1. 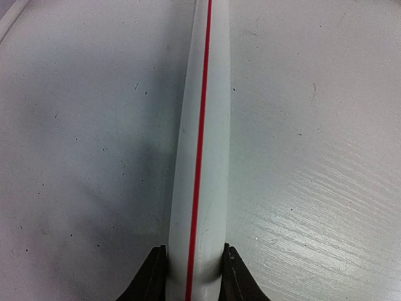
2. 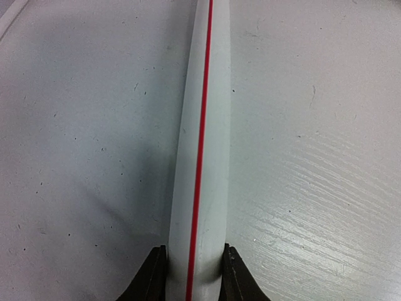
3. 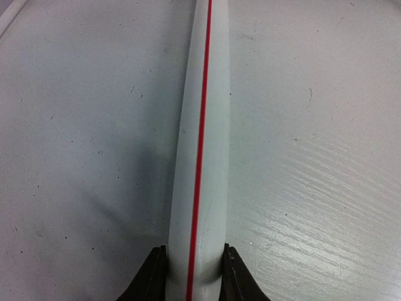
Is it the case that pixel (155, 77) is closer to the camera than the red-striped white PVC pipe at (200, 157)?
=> no
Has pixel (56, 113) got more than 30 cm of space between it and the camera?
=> no
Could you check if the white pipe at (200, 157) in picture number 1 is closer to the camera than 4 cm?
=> no
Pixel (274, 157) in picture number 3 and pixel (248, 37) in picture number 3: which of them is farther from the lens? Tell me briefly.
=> Pixel (248, 37) in picture number 3 is the farther one.
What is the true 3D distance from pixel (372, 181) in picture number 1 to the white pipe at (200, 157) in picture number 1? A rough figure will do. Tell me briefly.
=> They're about 10 cm apart.
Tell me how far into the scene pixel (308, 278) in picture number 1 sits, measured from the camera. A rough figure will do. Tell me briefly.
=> 8 cm or so.
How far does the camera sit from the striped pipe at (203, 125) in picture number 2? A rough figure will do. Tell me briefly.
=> I'd say 11 cm.
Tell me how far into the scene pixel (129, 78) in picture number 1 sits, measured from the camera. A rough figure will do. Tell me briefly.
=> I'd estimate 14 cm.
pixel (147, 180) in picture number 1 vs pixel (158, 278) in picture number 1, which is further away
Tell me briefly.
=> Looks like pixel (147, 180) in picture number 1.
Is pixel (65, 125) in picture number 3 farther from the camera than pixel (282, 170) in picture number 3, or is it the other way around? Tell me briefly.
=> I think pixel (65, 125) in picture number 3.
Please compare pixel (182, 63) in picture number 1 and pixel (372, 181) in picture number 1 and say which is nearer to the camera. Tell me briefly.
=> Pixel (372, 181) in picture number 1 is nearer the lens.
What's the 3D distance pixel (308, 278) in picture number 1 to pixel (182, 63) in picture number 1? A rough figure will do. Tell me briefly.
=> ~15 cm
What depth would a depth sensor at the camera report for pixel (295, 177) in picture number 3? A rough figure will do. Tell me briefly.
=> Roughly 10 cm.
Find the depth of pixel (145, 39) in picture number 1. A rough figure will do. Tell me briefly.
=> About 15 cm.
